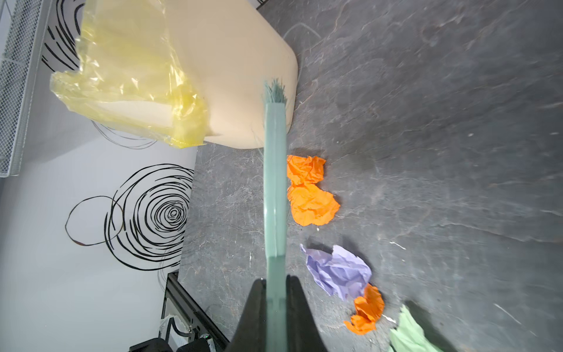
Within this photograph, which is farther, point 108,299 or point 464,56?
point 108,299

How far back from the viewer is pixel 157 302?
63.6cm

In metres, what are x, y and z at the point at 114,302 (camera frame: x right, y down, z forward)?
(-0.461, 0.342, 0.564)

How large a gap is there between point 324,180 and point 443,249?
14.9cm

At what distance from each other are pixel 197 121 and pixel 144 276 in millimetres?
592

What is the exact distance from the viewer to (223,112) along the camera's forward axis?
10.22 inches

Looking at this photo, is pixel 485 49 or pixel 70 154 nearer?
pixel 485 49

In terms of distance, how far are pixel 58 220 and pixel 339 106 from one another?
685 mm

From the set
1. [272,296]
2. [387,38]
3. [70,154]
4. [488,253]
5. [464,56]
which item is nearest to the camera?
[272,296]

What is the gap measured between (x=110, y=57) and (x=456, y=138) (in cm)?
32.7

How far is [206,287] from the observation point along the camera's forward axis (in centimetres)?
48.0

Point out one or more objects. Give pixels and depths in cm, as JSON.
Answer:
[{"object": "teal brush", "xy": [275, 182], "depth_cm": 7.9}]

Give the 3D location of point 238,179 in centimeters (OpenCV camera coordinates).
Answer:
(-8.4, 1.0, 45.0)

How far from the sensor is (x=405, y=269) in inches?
8.24

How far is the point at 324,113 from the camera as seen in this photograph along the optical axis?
30.9 cm

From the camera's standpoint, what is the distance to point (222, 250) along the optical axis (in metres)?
0.455

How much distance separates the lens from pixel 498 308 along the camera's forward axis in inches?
6.35

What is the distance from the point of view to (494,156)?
0.175m
